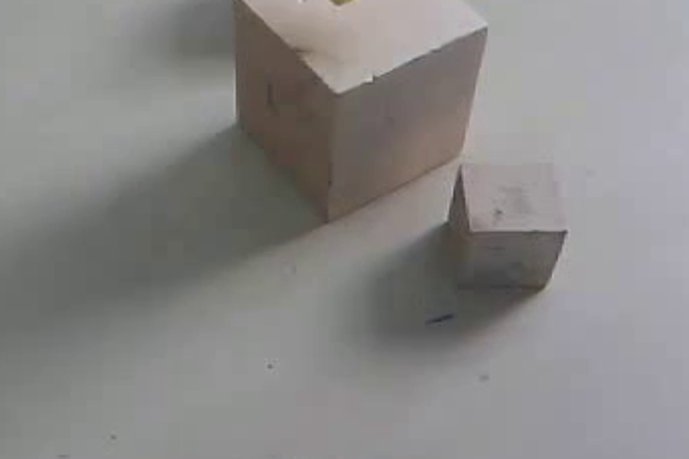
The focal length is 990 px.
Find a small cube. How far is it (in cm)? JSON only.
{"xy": [510, 224], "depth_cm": 40.6}
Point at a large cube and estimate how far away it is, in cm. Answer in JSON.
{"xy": [359, 85], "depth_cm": 39.6}
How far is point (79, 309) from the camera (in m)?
0.425
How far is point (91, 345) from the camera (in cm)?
41.4
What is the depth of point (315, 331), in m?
0.420
